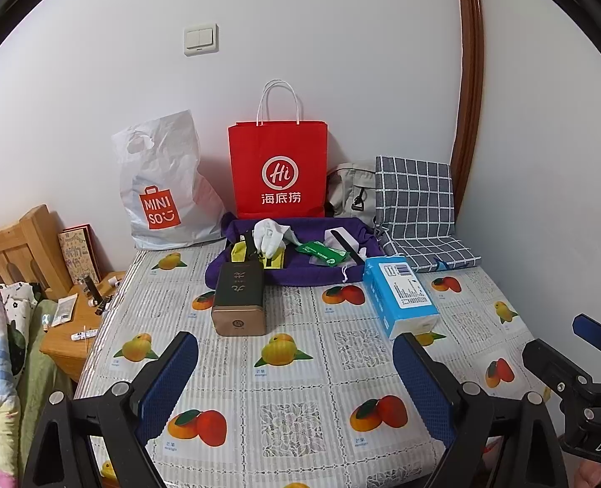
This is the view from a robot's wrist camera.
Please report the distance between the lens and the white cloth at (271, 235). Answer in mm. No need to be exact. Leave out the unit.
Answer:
521
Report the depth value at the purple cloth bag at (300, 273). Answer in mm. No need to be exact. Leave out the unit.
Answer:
484
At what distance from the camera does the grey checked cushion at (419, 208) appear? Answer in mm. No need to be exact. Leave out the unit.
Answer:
631
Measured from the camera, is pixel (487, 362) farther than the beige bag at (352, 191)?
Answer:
No
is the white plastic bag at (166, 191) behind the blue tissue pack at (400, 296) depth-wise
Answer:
Yes
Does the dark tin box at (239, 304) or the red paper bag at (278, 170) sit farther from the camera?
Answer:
red paper bag
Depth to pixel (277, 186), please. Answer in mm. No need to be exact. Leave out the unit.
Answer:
614
